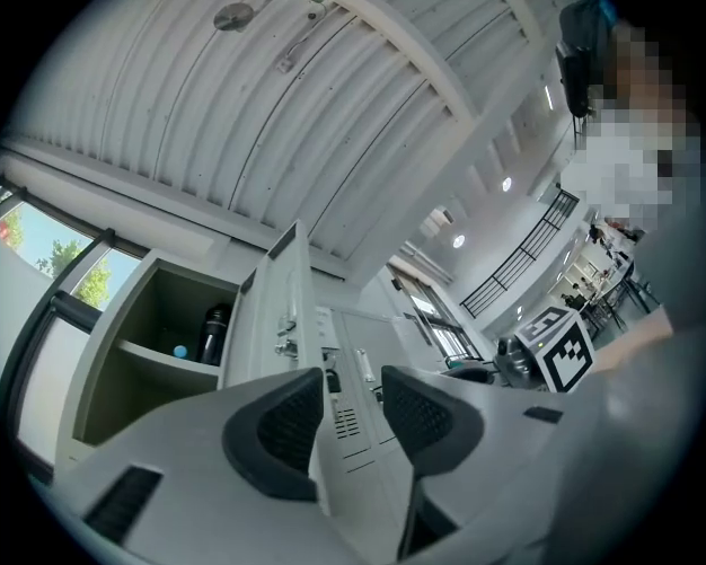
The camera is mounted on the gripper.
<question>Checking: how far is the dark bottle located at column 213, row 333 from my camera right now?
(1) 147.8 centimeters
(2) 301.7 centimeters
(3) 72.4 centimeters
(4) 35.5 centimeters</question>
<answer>(4) 35.5 centimeters</answer>
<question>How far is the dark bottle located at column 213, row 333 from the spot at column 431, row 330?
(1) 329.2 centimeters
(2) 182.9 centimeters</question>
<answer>(1) 329.2 centimeters</answer>
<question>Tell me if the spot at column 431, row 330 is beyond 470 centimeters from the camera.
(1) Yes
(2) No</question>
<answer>(2) No</answer>
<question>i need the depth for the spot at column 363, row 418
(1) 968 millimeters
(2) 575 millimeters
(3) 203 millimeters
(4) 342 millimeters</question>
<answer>(4) 342 millimeters</answer>
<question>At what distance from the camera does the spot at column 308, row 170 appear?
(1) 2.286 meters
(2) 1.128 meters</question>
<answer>(2) 1.128 meters</answer>
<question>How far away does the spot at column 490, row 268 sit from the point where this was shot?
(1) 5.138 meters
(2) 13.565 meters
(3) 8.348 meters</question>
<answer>(1) 5.138 meters</answer>
